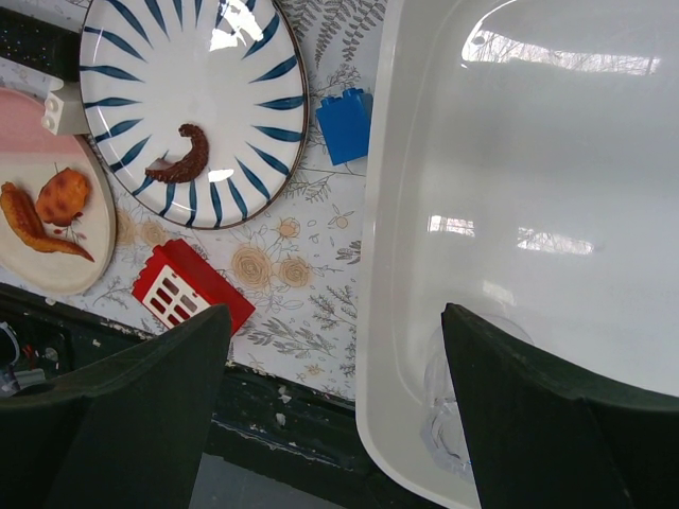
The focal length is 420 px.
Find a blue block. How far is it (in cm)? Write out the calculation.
Position in the image: (343, 116)
Edge pixels: (341, 98), (361, 157)
Size in the image = √((361 − 341)² + (157 − 98)²) = 62 px
Physical size ≈ 3.9 cm
Distance from the camera = focal length × physical size ÷ size in the image = 420 × 3.9 ÷ 62 = 26.4 cm
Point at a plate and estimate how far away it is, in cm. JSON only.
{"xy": [215, 66], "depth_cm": 30.9}
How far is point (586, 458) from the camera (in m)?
0.063
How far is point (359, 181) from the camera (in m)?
0.310
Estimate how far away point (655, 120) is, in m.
0.238
